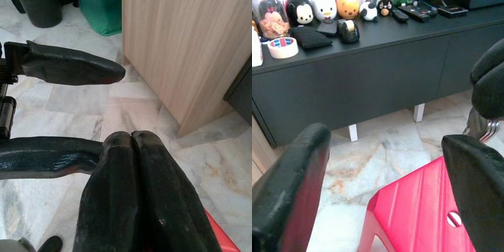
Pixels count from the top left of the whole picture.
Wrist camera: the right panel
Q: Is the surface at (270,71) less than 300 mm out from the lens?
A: No.
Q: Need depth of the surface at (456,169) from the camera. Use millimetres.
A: Seen from the camera, the surface at (456,169) lies at a depth of 90 mm.
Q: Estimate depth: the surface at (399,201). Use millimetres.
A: The surface at (399,201) sits 450 mm from the camera.
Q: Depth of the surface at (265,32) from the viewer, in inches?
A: The camera is separated from the surface at (265,32) by 29.7 in.
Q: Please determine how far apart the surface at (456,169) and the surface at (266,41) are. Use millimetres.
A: The real-world distance between the surface at (456,169) and the surface at (266,41) is approximately 847 mm.
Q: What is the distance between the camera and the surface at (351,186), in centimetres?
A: From where the picture was taken, the surface at (351,186) is about 95.6 cm away.
